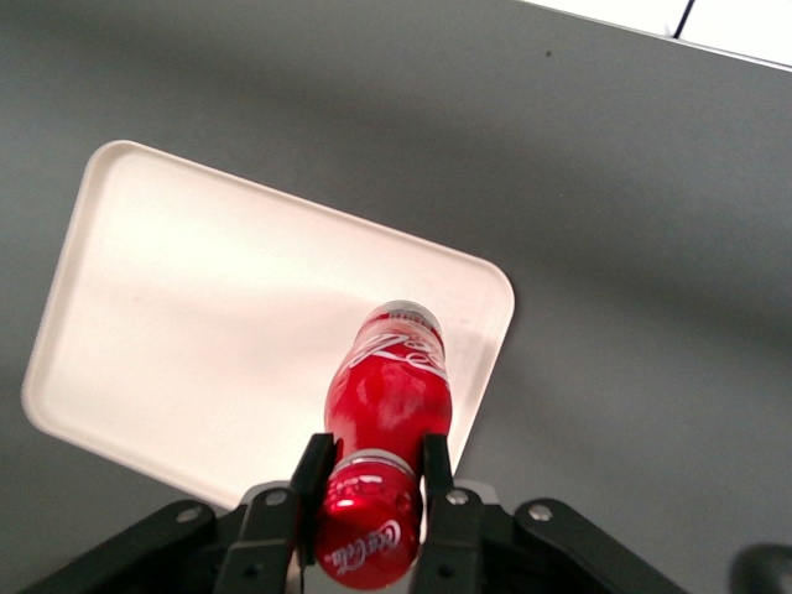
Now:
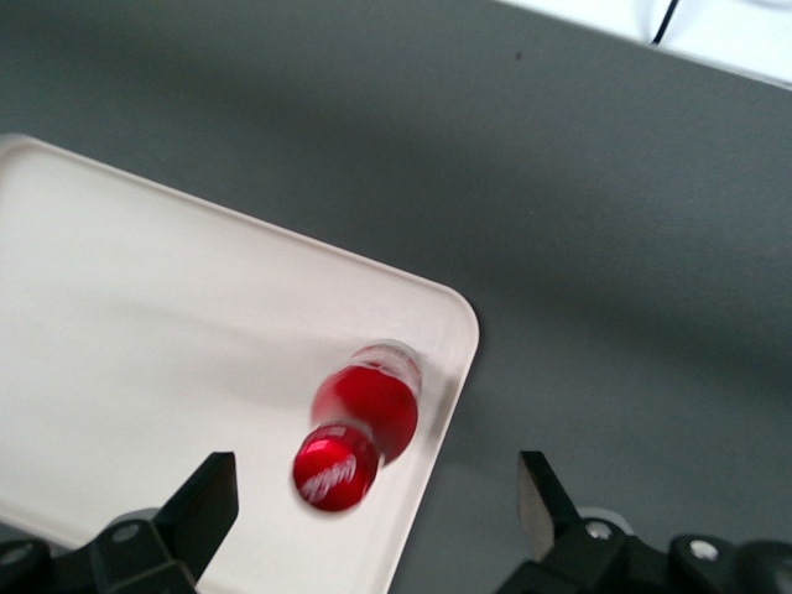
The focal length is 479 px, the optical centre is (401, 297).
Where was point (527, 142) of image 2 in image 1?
[557, 132]
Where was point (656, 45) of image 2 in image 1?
[676, 38]
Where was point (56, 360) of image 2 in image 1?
[150, 329]
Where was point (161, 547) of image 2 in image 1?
on the gripper
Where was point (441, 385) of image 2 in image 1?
[480, 349]
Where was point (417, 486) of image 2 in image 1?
[460, 437]
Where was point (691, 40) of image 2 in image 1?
[709, 33]
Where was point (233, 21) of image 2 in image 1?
[295, 32]
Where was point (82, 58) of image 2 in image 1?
[168, 70]
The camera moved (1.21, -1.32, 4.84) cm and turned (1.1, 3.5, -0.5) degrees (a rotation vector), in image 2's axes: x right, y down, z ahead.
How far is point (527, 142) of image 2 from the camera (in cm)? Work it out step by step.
Match in image 1: (557, 132)
Lens distortion: small
Corrected for the turn = (557, 132) rotated by (-1.1, -3.5, 0.5) degrees = (526, 146)
Shift in y = 146 - 142 = 4 px, too small to triangulate
Depth ≈ 33.4 cm
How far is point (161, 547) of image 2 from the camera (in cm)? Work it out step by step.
Match in image 1: it moves with the camera, so can't triangulate
Depth ≈ 9.9 cm
